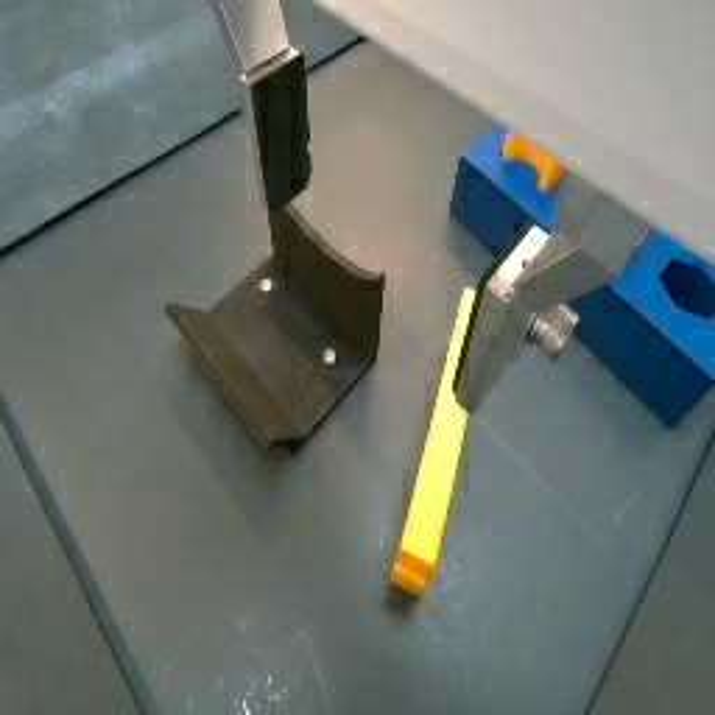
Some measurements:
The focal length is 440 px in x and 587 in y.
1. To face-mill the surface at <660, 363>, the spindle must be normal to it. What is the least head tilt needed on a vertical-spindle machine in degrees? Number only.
90
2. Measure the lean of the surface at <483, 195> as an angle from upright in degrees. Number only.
0
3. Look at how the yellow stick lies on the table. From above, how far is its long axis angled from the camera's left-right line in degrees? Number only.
69
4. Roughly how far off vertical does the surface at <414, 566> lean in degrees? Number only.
14
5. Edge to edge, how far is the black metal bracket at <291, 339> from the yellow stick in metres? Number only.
0.047
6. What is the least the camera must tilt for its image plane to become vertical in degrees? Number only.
55
